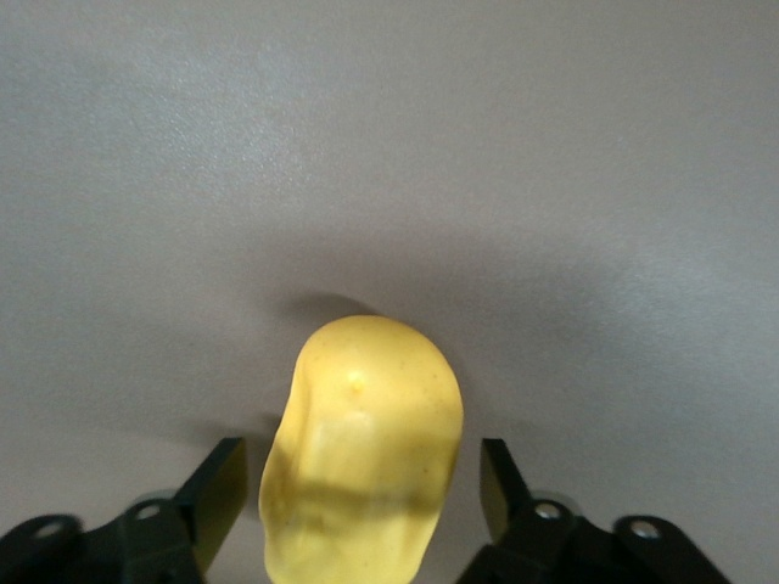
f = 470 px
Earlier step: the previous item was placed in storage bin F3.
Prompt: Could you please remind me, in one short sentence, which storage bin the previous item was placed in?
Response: The previous item was placed in storage bin F3.

Prompt: how much sideways and how much vertical for the gripper to target the potato seen at (365, 451)
Answer in centimeters. Round it.
Response: right 0, then up 3

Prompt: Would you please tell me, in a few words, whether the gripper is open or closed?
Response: It is open.

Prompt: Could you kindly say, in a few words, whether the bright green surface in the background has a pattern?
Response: The surface is plain grey, not green.

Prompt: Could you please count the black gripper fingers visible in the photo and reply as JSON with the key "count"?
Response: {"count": 2}

